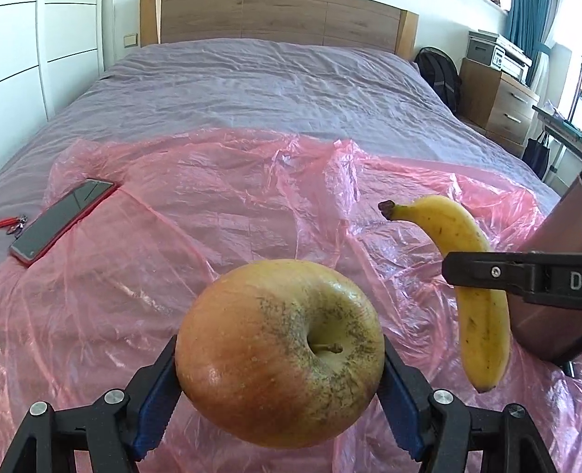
### Need depth of the large yellow-red apple at (x=280, y=354) from the camera. Give it in centimetres. Reply in plain English.
It's 6.8 centimeters away.

### At what distance from the camera does the banana at (x=483, y=329) appear? Give it in centimetres. Reply in plain English.
Its depth is about 11.7 centimeters.

### which of the grey bed at (x=266, y=80) and the pink plastic sheet at (x=182, y=238) does the camera see from farther away
Reply in plain English.
The grey bed is further away.

